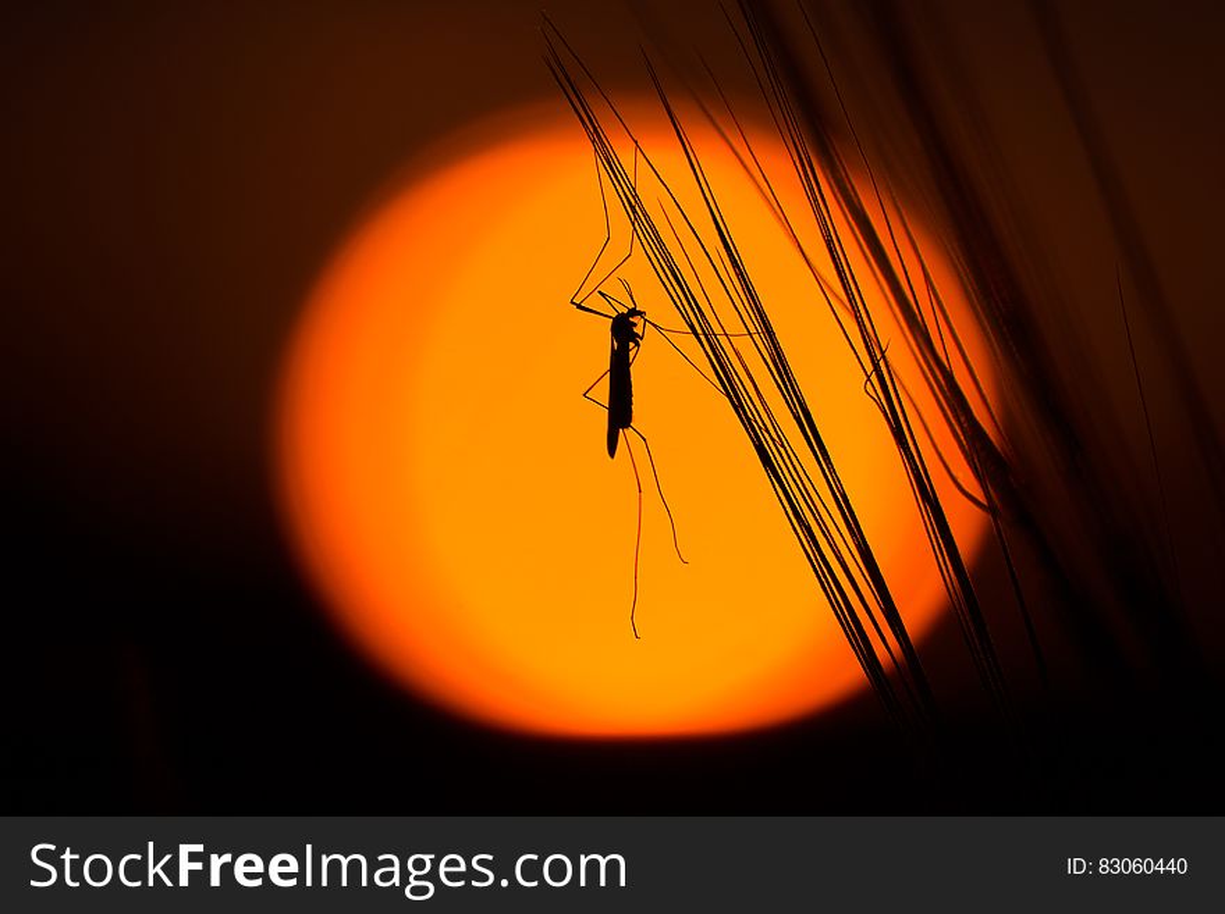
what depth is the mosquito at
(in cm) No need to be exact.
About 11 centimetres.

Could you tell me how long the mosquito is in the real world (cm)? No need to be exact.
close to 4 centimetres

